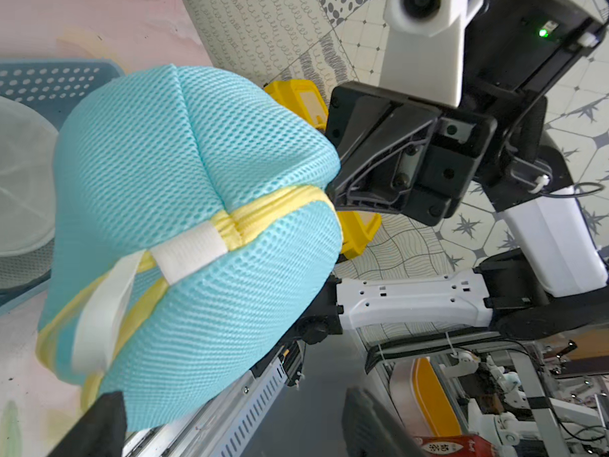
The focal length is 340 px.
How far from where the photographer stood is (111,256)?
0.392 ft

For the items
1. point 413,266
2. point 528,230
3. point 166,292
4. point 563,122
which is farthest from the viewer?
point 413,266

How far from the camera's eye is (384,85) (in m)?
0.250

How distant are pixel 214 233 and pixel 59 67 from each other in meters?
0.384

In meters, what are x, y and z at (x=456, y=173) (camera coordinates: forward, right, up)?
(0.236, 0.091, 0.032)

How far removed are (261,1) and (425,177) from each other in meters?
0.738

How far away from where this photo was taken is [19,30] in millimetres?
390

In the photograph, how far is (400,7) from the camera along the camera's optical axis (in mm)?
199

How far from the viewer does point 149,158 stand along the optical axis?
5.00 inches

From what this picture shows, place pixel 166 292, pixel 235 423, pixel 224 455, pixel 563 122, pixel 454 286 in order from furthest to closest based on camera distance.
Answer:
1. pixel 563 122
2. pixel 454 286
3. pixel 235 423
4. pixel 224 455
5. pixel 166 292

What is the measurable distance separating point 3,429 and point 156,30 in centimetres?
67.8

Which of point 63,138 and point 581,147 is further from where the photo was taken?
point 581,147

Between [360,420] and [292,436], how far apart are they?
570 millimetres

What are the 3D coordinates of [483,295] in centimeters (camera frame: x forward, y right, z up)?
(51.1, 22.7, -8.2)

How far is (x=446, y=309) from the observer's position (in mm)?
515

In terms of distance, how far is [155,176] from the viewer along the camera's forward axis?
4.93 inches

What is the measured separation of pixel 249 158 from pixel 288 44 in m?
0.751

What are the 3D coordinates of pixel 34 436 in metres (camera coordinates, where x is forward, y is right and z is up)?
(0.284, -0.257, -0.187)

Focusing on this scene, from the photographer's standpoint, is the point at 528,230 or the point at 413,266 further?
the point at 413,266

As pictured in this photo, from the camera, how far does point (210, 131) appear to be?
13.5 centimetres

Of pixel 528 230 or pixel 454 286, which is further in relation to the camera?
pixel 454 286

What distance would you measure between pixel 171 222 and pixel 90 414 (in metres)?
0.064

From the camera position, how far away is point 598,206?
0.695 meters
